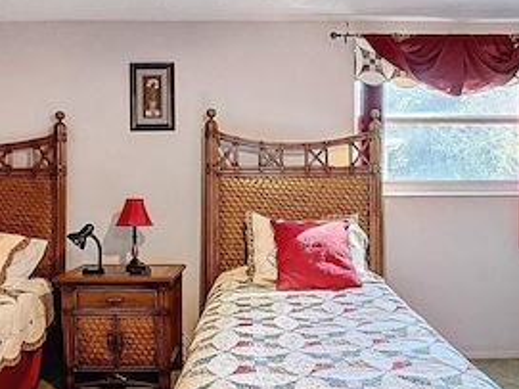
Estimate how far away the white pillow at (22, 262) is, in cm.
370.9
